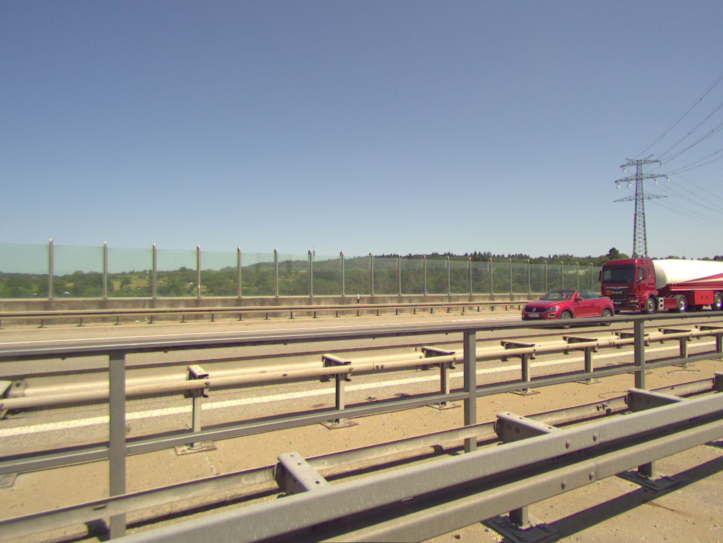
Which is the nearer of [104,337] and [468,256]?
[104,337]

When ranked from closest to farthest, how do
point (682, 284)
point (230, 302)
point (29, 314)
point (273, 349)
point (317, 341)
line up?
point (273, 349), point (317, 341), point (29, 314), point (230, 302), point (682, 284)

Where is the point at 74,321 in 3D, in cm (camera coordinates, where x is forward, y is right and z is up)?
(1889, -1207, -203)

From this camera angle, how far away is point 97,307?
18921 millimetres

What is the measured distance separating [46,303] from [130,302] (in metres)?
3.15

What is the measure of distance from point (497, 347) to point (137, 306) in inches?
709

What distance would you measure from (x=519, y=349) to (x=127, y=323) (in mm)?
17940

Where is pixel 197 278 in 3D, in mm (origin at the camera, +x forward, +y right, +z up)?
(22104, -8079, -361)

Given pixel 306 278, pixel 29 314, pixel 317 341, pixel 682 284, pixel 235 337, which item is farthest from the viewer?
pixel 682 284

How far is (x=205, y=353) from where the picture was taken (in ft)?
32.8

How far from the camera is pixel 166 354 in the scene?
32.3ft

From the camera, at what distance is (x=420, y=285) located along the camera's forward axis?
96.6 ft

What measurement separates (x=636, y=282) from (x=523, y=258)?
8.51 meters

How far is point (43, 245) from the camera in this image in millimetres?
19152

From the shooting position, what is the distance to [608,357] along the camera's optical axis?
8.72 meters

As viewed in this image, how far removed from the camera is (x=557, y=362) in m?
8.12

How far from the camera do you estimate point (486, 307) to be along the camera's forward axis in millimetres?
29874

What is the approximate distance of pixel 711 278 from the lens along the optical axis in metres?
31.1

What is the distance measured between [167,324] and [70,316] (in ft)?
13.8

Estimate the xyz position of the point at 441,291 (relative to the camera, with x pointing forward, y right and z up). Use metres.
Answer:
(29.84, 5.40, -1.26)

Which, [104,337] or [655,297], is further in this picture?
[655,297]

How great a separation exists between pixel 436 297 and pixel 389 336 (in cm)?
1658

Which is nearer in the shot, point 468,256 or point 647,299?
point 647,299
